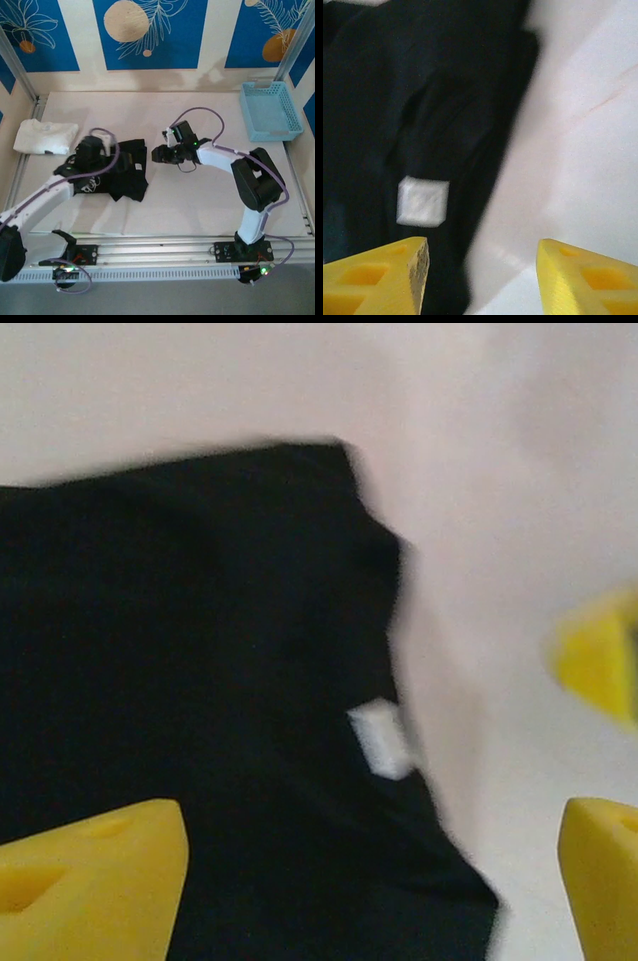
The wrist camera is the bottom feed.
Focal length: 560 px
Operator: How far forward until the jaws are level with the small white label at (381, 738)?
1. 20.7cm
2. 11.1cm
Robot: 2
